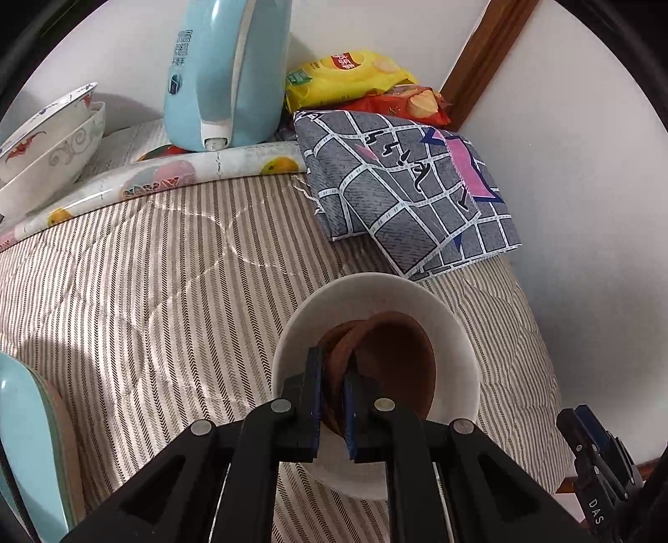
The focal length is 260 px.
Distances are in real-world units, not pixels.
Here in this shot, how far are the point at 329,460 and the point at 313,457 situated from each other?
0.050m

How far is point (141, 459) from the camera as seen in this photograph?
105 millimetres

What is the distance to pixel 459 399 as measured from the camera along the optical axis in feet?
0.439

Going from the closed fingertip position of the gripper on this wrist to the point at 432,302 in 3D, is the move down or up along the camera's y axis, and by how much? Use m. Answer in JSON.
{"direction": "up", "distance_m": 0.028}

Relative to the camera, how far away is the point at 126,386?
12.4 cm

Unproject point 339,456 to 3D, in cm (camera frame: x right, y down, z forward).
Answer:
(0.5, 8.3, 11.0)

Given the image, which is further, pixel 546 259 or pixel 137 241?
pixel 546 259

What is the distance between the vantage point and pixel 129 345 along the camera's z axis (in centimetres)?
13.7

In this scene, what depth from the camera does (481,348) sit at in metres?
0.219

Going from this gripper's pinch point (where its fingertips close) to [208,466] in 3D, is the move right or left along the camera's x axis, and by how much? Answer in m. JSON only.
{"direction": "left", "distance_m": 0.034}

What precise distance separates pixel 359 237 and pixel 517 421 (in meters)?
0.259

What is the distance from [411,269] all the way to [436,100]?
0.843ft

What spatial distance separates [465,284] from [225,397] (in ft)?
0.830

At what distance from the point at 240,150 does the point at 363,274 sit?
0.572 feet

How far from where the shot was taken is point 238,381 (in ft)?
0.499

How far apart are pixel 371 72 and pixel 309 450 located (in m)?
0.379

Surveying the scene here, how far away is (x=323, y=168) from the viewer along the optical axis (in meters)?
0.201

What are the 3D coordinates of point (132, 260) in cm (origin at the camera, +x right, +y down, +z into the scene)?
(-16.2, -2.5, 16.3)

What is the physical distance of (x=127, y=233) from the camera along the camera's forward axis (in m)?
0.170

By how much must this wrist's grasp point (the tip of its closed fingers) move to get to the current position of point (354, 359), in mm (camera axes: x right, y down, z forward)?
(11, -5, -23)

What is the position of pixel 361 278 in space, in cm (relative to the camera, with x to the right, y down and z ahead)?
(1.7, -0.7, 14.1)

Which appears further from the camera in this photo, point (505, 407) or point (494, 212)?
point (494, 212)

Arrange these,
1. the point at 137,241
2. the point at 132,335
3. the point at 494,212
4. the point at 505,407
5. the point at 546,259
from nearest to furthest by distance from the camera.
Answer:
the point at 132,335, the point at 137,241, the point at 505,407, the point at 494,212, the point at 546,259

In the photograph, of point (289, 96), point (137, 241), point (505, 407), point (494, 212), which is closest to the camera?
point (137, 241)

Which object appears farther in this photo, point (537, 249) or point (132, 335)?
point (537, 249)

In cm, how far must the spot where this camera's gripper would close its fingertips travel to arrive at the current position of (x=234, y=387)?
7.0

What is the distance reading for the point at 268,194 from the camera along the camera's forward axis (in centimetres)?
23.0
